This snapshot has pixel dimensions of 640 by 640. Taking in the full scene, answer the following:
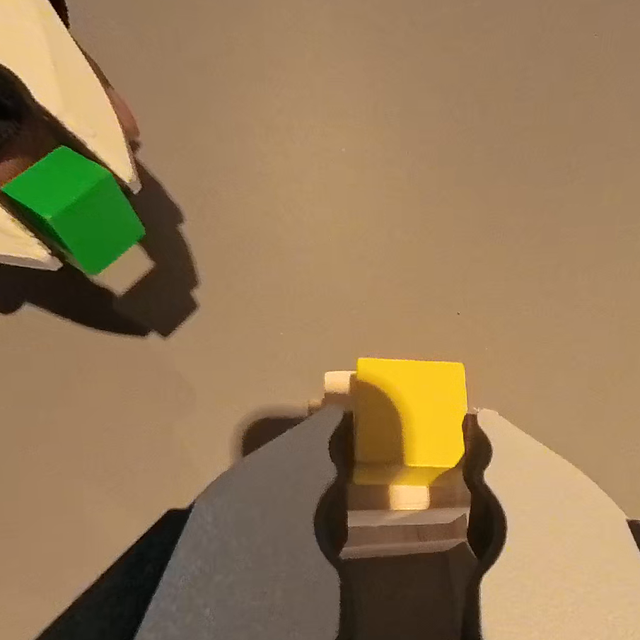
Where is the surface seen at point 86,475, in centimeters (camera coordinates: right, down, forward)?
(-9.1, 6.5, 23.6)

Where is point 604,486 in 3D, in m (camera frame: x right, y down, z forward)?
(0.123, 0.071, 0.220)

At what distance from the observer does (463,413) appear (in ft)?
0.404

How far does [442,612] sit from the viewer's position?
20.1 centimetres

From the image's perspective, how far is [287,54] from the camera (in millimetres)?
330

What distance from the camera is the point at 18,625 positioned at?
0.692 ft

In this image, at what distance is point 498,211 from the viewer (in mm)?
285

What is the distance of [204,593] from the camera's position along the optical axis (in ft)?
0.242

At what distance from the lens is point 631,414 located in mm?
234

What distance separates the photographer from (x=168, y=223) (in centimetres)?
28.8

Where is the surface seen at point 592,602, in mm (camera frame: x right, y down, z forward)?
(36, 37, 65)

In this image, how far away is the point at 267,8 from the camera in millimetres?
343
